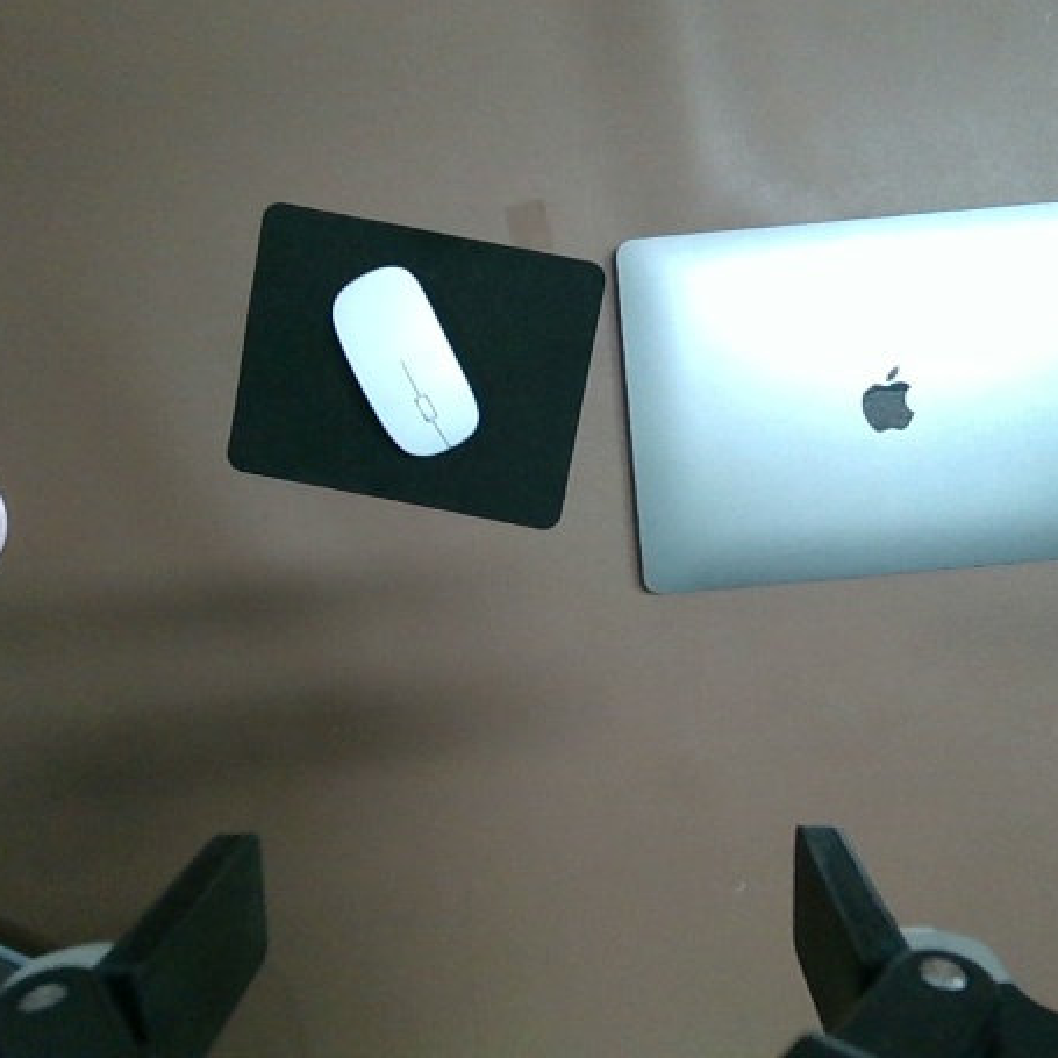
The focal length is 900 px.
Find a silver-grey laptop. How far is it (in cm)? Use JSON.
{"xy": [891, 394], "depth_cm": 53.3}
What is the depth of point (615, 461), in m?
0.547
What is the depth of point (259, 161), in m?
0.527
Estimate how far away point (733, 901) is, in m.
0.582
